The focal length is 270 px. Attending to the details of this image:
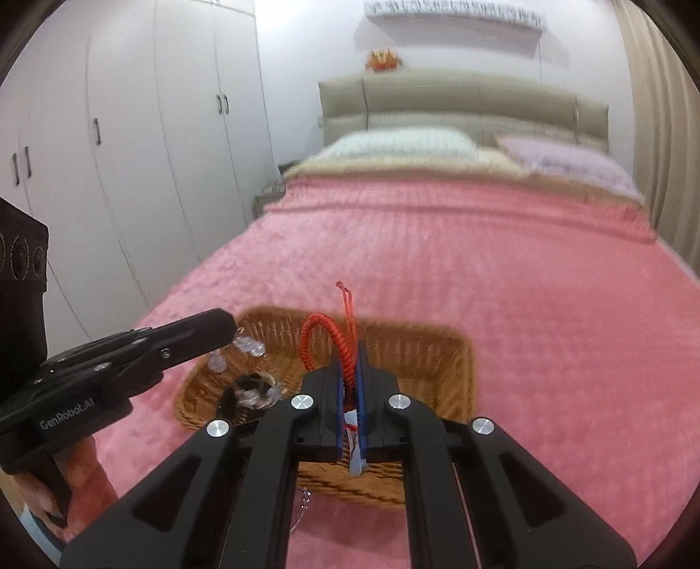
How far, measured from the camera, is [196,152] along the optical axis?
1180 mm

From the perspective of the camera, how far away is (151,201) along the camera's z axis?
0.976 m

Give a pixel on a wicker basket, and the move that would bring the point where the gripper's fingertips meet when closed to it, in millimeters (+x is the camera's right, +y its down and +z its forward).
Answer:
(437, 363), offset (97, 51, 149)

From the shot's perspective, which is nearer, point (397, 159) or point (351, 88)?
point (397, 159)

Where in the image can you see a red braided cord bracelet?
(323, 337)

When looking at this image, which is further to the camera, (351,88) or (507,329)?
(351,88)

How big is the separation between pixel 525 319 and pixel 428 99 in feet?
4.587

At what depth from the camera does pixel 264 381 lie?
25.7 centimetres

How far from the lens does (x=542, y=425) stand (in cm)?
20.9

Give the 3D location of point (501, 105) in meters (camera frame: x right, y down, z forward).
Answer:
(0.852, -1.004, 1.083)

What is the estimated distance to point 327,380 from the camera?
95mm

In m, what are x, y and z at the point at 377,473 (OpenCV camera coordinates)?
(0.026, 0.176, 0.206)

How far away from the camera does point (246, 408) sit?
0.753 ft

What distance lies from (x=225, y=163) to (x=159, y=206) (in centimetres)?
55.8

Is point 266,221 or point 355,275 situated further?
point 266,221

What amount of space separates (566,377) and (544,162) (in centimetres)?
93.9

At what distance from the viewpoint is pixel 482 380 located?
0.916 feet

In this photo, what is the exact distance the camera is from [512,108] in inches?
41.99

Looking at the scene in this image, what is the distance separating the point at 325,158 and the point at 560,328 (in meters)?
1.053
